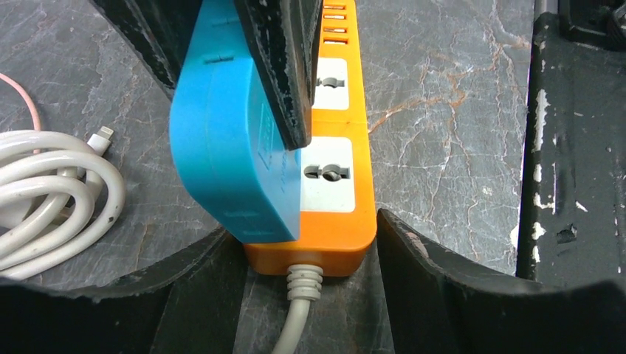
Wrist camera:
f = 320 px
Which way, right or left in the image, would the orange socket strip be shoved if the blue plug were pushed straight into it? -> right
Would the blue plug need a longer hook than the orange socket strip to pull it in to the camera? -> no
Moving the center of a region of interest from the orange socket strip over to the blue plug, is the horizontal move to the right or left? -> left
